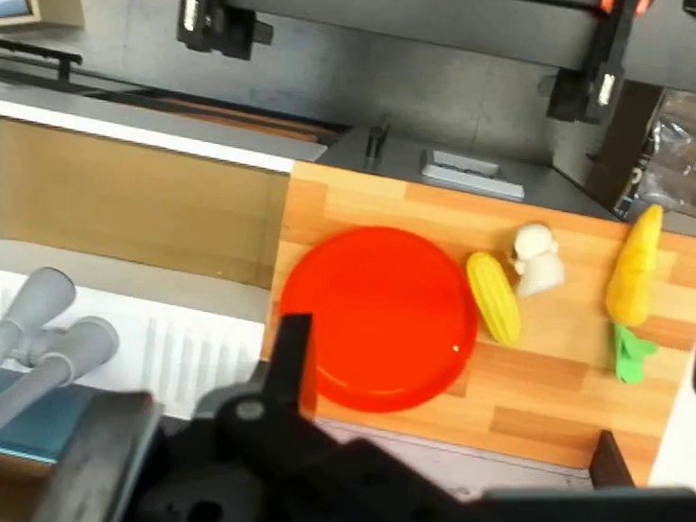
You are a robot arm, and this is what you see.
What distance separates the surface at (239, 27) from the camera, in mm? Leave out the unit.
546
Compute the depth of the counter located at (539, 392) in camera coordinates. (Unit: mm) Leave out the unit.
660
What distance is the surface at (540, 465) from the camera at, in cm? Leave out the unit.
67.8
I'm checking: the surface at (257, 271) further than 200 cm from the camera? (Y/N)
N.
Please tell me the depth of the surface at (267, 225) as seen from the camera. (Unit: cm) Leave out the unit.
75.5
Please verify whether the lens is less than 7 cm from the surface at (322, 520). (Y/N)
N.
